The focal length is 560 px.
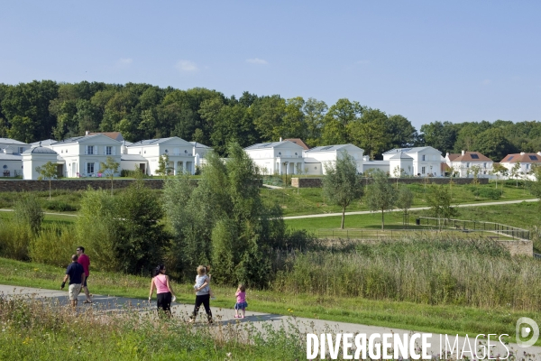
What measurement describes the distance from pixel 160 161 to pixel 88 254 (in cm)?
3961

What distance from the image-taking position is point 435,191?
37938 mm

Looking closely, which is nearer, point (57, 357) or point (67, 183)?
point (57, 357)

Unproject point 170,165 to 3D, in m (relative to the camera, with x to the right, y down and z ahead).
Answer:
(-12.57, -1.88, 70.62)

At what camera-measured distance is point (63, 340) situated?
30.2 ft

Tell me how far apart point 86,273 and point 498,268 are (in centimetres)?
1321

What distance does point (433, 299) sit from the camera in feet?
58.2

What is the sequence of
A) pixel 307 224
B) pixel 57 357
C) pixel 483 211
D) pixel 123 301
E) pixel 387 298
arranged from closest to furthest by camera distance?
pixel 57 357 < pixel 123 301 < pixel 387 298 < pixel 307 224 < pixel 483 211

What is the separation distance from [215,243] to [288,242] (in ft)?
12.5

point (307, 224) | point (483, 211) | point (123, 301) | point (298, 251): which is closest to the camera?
point (123, 301)

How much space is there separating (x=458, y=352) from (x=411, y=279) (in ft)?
31.0

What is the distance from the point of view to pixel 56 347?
28.7 ft

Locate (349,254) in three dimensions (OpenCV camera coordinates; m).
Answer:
(3.34, 3.11, 23.67)

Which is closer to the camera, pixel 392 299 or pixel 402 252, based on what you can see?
pixel 392 299

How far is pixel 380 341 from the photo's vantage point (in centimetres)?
1012

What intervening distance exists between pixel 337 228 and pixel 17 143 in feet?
179

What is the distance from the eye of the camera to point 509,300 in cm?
1706

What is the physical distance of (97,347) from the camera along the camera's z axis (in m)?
8.77

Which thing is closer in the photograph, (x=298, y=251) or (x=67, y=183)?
(x=298, y=251)

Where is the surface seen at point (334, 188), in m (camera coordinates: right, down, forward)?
(4.31, 0.52, 37.91)

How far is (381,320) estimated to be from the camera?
41.2ft

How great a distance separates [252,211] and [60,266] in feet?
25.6

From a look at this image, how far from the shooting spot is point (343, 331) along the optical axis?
1067 centimetres
